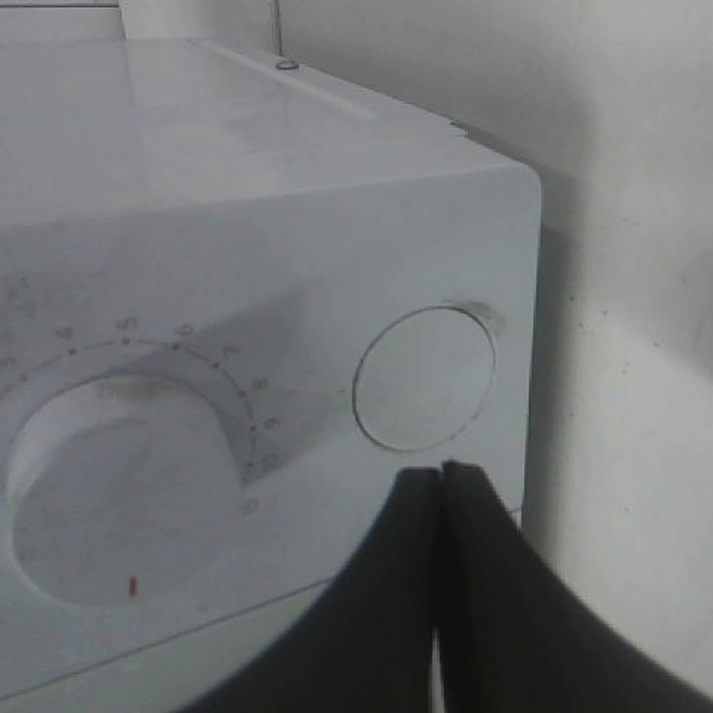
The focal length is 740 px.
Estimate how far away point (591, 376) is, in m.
0.187
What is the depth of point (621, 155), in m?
0.163
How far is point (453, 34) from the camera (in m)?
0.219
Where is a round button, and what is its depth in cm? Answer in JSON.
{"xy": [425, 381], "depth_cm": 16.3}
